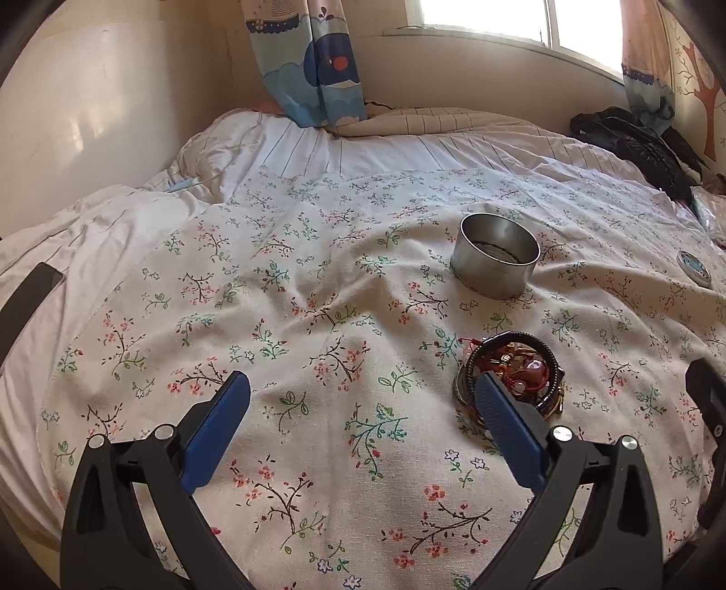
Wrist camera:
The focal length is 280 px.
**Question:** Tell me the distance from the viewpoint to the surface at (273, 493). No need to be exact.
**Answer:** 0.14 m

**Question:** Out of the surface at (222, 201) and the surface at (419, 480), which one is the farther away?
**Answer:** the surface at (222, 201)

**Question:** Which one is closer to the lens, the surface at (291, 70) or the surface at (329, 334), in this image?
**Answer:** the surface at (329, 334)

